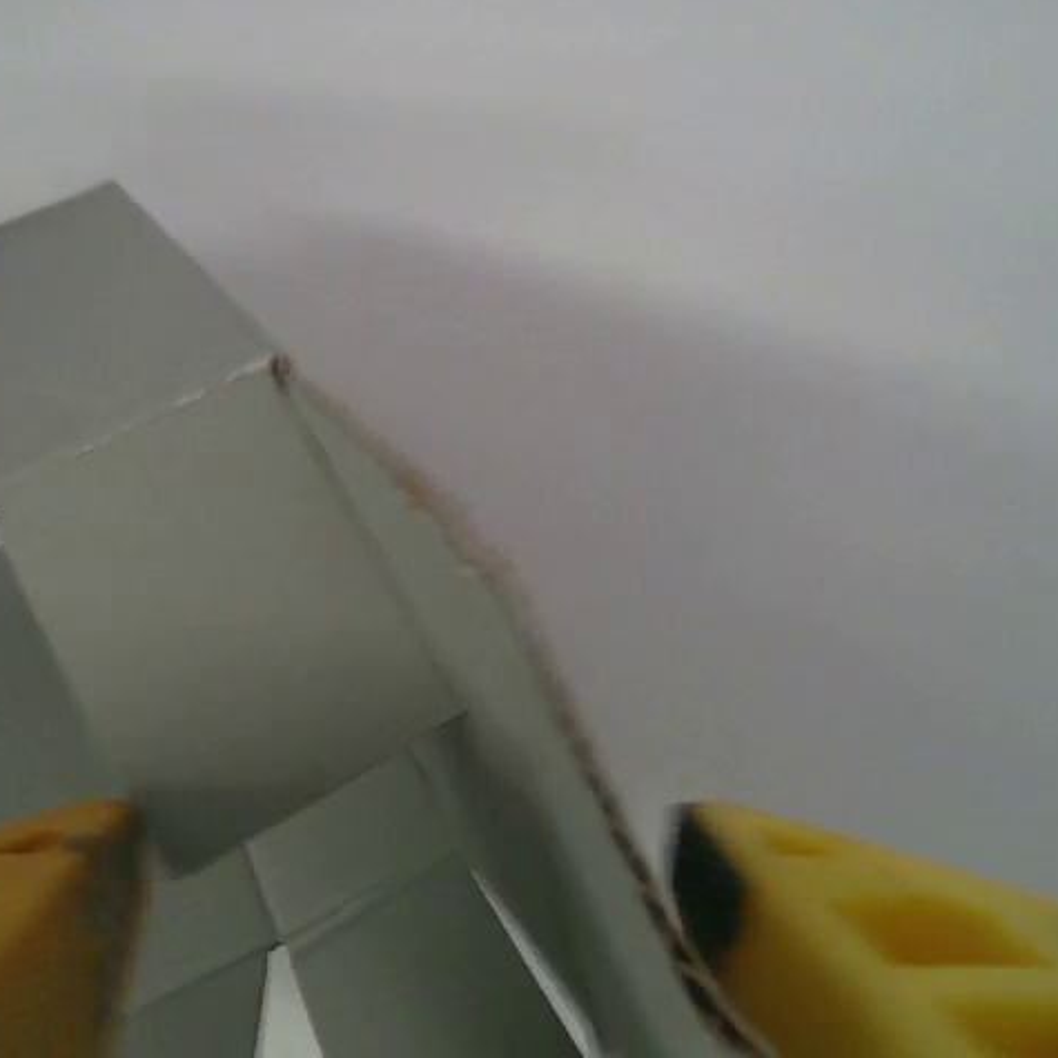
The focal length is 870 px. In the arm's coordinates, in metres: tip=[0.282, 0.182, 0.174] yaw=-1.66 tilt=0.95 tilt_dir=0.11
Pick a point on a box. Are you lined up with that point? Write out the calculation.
Box: pixel (230, 622)
Going straight down, the gripper lands at: (574, 917)
Offset right in the picture ≈ -0.019 m
Offset up in the picture ≈ 0.025 m
Picture right, in the arm's axes = (cos(yaw), sin(yaw)) = (cos(-1.66), sin(-1.66)) = (-0.089, -0.996)
Picture up, in the arm's axes = (-sin(yaw), cos(yaw)) = (0.996, -0.089)
Move = offset right · picture right + offset up · picture up = -0.019 · (-0.089, -0.996) + 0.025 · (0.996, -0.089) = (0.027, 0.017) m
Goal = tip + move = (0.282, 0.182) + (0.027, 0.017) = (0.309, 0.199) m
Length of the move = √(0.027² + 0.017²) = 0.032 m
Lined up (within 0.02 m)? 0.032 ≥ 0.02, so no
